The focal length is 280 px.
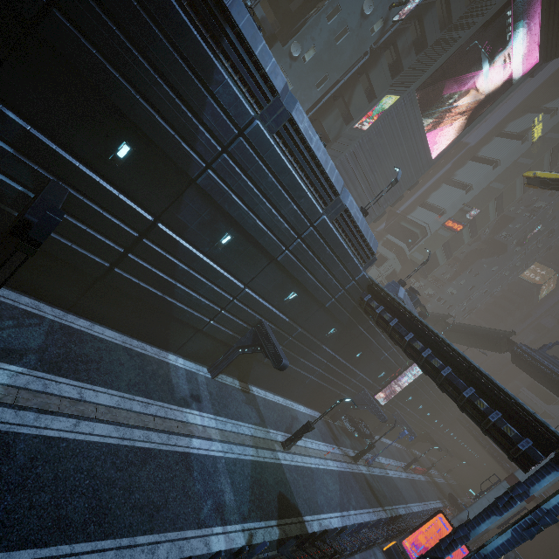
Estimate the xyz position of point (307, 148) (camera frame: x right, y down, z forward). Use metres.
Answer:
(1.36, -6.30, 13.39)

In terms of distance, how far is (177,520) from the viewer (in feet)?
32.1

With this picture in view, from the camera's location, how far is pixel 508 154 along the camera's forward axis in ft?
159

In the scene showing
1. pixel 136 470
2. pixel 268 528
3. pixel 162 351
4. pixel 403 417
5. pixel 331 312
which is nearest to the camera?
pixel 136 470

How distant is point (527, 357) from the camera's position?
32.3 metres

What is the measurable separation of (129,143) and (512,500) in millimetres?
20631

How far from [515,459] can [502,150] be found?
5541 centimetres

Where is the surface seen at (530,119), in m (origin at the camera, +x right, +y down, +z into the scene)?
(43.88, -28.01, 48.84)

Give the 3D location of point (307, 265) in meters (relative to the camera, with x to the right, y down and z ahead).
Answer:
(1.71, -0.82, 16.88)

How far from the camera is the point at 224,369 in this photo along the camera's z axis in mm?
19312

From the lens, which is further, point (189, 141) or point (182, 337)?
point (182, 337)

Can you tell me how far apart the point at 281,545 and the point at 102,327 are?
13.1 metres

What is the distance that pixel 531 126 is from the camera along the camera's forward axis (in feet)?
158

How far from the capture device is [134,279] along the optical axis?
13039 mm

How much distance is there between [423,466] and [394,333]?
47.6 meters

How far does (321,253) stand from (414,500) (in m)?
33.4

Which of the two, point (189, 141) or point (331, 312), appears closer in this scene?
point (189, 141)

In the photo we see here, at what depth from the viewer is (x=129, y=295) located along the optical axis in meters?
13.6

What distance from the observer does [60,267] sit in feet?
38.2

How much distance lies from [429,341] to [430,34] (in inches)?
1148

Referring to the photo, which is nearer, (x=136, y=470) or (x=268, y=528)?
(x=136, y=470)

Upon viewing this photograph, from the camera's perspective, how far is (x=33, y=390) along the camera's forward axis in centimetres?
923

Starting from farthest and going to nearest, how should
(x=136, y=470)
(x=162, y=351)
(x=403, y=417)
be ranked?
(x=403, y=417) → (x=162, y=351) → (x=136, y=470)
